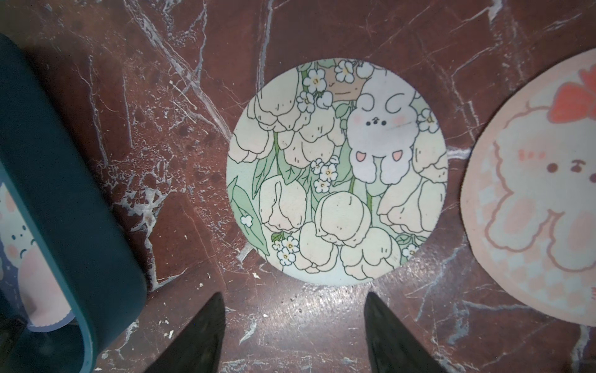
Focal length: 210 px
> How much reach is still needed along the approach axis to get level with the floral coaster at <337, 171>?
A. 99 mm B. 814 mm C. 200 mm D. 403 mm
A. 99 mm
> which way to nudge the arm for the floral coaster at <337, 171>, left or right
A. right B. left
A. right
